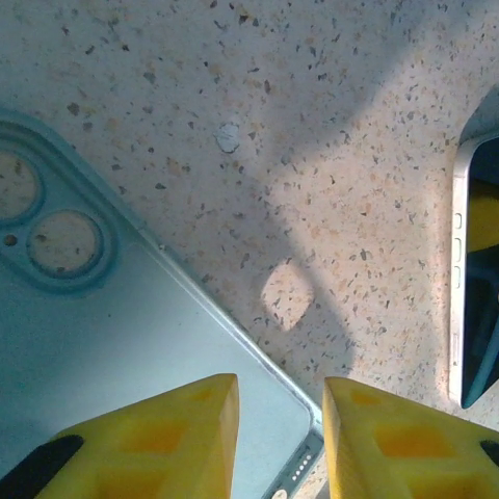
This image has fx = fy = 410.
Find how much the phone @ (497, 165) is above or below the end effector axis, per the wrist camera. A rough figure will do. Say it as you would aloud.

Up: twenty-two millimetres.

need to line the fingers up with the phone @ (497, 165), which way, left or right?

Right.

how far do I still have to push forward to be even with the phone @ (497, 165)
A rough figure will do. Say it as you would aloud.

One hundred twenty millimetres.

